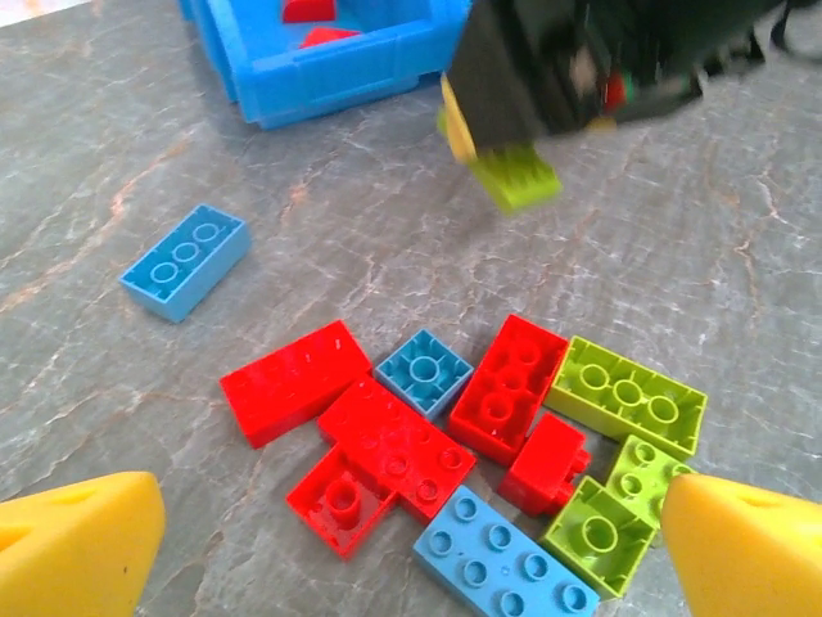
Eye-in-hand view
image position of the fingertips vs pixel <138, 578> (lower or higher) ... higher
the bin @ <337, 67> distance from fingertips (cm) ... 31.1
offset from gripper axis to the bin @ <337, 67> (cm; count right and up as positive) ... -5.0, 7.1
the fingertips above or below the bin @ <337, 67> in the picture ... below
